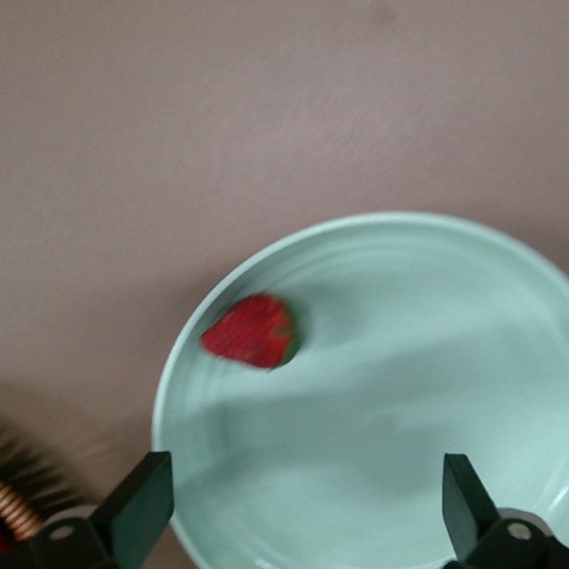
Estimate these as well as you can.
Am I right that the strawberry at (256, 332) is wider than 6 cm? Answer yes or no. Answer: no
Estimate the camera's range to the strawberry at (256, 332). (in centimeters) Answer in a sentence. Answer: Along the camera's viewing axis, the strawberry at (256, 332) is 19.0 cm out.
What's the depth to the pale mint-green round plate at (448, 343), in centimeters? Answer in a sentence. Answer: The pale mint-green round plate at (448, 343) is at a depth of 20.7 cm.
